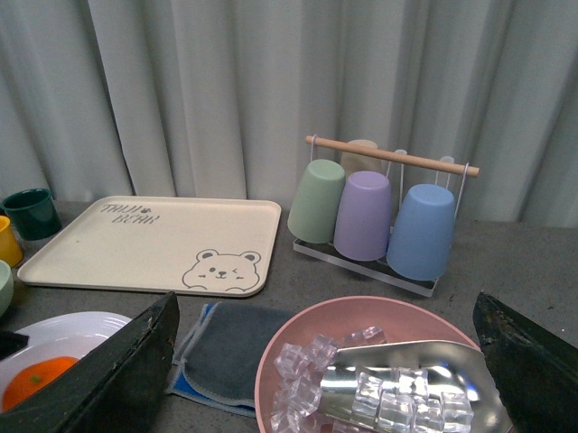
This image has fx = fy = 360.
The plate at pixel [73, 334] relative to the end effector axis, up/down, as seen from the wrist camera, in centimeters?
down 26
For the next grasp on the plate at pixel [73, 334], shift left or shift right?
left
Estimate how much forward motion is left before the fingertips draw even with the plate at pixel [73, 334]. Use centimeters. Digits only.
22
